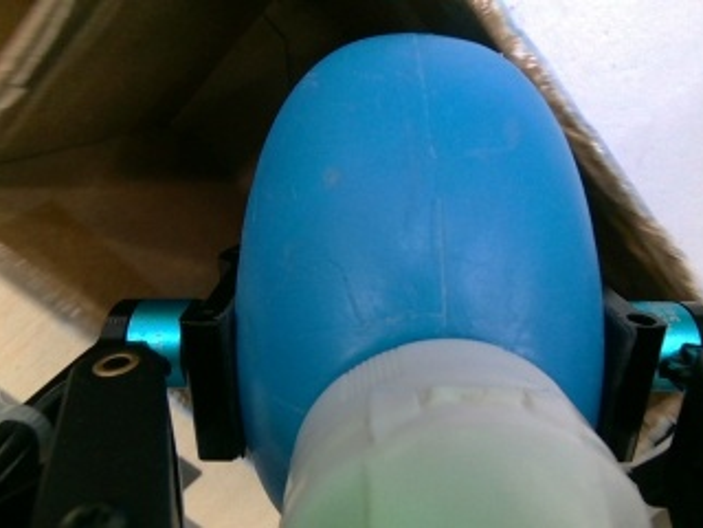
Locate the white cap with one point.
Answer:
(449,438)

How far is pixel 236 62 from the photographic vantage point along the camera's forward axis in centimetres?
23.0

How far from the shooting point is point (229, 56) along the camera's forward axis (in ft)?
0.749

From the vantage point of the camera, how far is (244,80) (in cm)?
23.2

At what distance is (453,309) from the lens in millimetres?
74

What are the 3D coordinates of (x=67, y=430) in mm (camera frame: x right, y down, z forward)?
(-36, 21, 61)

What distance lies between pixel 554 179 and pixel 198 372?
0.071m

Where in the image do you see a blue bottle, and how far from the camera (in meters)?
[420,232], 0.077 meters

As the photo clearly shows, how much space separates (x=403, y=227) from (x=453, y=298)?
0.045 ft

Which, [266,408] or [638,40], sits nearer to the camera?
[266,408]

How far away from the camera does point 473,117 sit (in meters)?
0.083

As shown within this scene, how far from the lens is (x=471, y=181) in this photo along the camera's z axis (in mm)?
79

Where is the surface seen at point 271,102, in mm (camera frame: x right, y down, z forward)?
(-40, -80, 236)

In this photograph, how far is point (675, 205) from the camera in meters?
0.258

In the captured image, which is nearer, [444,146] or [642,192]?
[444,146]

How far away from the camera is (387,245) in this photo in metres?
0.076

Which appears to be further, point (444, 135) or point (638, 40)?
point (638, 40)

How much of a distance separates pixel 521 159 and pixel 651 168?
0.711ft

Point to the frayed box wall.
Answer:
(605, 207)

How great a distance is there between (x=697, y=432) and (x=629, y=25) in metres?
0.229
